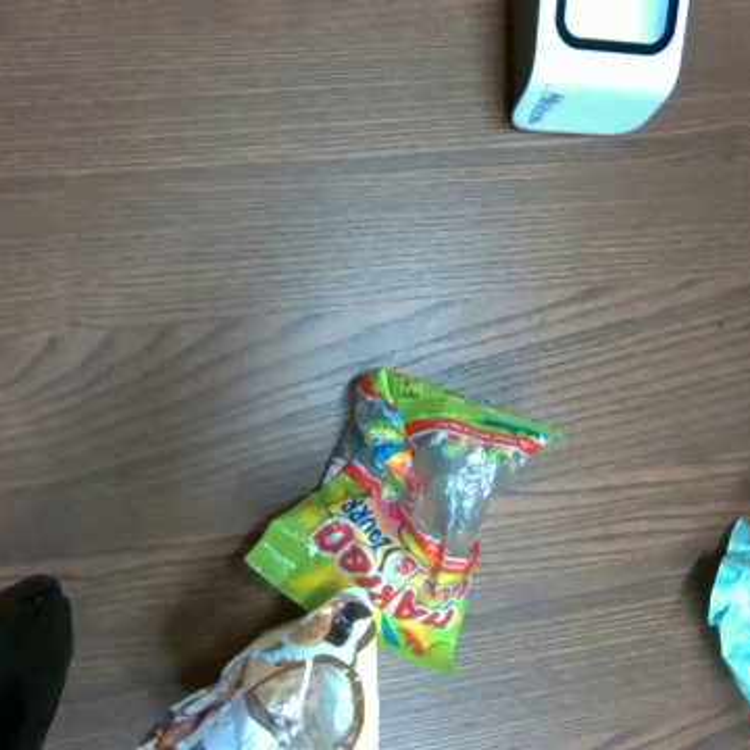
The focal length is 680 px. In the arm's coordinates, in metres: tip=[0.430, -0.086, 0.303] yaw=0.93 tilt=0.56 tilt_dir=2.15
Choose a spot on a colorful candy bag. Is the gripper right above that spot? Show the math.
Colorful candy bag: at (380, 534)
Where the gripper would land: (304, 467)
Error right in the image ≈ 0.039 m
Error up in the image ≈ -0.034 m
Image right, in the arm's axes = (cos(yaw), sin(yaw)) = (cos(0.93), sin(0.93)) = (0.598, 0.802)
Image up, in the arm's axes = (-sin(yaw), cos(yaw)) = (-0.802, 0.598)
Move = error right × image right + error up × image up = 0.039 × (0.598, 0.802) + (-0.034) × (-0.802, 0.598) = (0.051, 0.011) m
New position = tip + move = (0.430, -0.086) + (0.051, 0.011) = (0.481, -0.075) m
Distance to move = √(0.051² + 0.011²) = 0.052 m
Lined up (within 0.02 m)? 0.052 ≥ 0.02, so no
